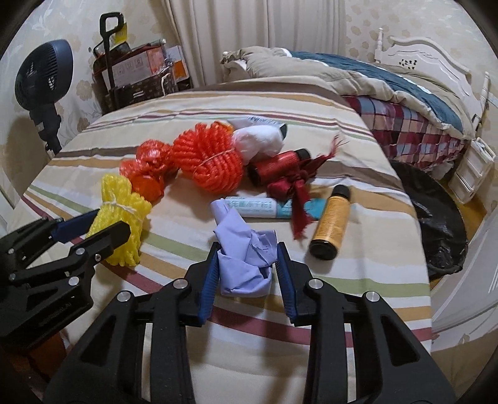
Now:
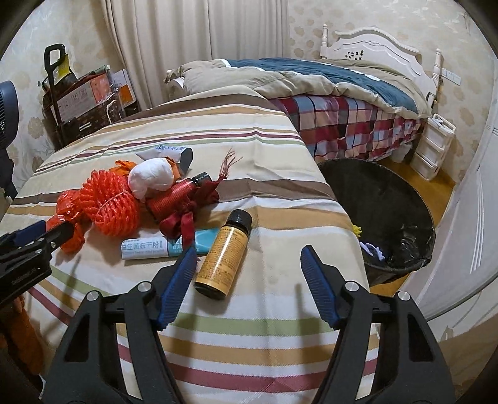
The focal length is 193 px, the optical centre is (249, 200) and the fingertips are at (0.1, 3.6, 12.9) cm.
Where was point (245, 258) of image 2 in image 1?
[346, 227]
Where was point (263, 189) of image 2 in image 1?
[353, 173]
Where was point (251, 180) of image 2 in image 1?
[342, 164]
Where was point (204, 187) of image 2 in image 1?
[317, 160]
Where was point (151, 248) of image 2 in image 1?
[259, 207]
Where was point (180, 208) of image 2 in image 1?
[290, 175]
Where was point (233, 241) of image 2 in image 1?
[344, 209]
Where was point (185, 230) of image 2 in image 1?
[301, 194]
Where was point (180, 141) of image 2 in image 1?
[265, 118]
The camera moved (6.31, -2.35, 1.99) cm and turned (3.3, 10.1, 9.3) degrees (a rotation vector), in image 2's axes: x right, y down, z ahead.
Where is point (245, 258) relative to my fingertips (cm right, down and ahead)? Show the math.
In image 1: (346, 227)
Lens distortion: too large to triangulate
Depth ≈ 14.3 cm
Right of the camera = (x − centre x) × depth / focal length = (245 − 249) × 14.3 / 193 = -0.3 cm
Down from the camera = (y − centre y) × depth / focal length = (258 − 200) × 14.3 / 193 = 4.3 cm
From the fingertips = (right, down, depth) − fingertips = (-0.3, 4.3, 14.3) − (0.1, 3.6, 12.9) = (-0.4, 0.7, 1.4) cm
Is that point where the fingertips would close? maybe
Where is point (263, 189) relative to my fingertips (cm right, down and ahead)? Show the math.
In image 1: (353, 173)
Lens distortion: too large to triangulate
Depth ≈ 19.1 cm
Right of the camera = (x − centre x) × depth / focal length = (263 − 249) × 19.1 / 193 = 1.4 cm
Down from the camera = (y − centre y) × depth / focal length = (189 − 200) × 19.1 / 193 = -1.1 cm
From the fingertips = (right, down, depth) − fingertips = (1.4, -1.1, 19.1) − (0.1, 3.6, 12.9) = (1.3, -4.7, 6.2) cm
Is that point where the fingertips would close? no
